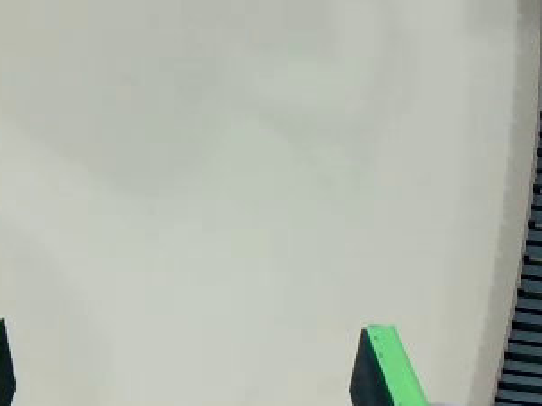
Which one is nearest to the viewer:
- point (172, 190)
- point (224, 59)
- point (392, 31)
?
point (392, 31)

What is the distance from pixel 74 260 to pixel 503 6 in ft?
0.93

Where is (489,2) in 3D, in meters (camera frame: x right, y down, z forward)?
(0.103, -0.089, 0.275)

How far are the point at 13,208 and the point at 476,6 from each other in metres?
0.30

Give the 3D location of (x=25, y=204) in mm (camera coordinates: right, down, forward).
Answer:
(-155, 2, 387)

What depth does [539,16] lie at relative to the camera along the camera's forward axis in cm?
26.8

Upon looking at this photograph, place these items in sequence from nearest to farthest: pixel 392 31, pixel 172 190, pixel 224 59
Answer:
pixel 392 31
pixel 224 59
pixel 172 190

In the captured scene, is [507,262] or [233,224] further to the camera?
[233,224]

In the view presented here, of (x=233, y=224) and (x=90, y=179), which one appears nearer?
(x=233, y=224)

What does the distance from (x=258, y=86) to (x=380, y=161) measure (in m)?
0.07

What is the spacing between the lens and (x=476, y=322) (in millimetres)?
310

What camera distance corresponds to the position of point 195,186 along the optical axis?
13.56 inches

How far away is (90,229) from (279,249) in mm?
119

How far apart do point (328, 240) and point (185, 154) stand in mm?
89

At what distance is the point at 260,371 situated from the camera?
0.36m

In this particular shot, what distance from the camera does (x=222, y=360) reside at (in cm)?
36.4

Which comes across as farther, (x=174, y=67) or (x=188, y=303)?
(x=188, y=303)

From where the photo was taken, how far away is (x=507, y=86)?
0.28 meters

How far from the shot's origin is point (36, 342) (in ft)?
1.35

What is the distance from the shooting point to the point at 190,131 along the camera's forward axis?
338 mm

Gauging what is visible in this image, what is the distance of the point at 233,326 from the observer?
1.169 ft

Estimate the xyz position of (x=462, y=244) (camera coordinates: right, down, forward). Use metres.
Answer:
(0.094, 0.021, 0.305)

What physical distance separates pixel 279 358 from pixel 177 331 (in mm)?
63
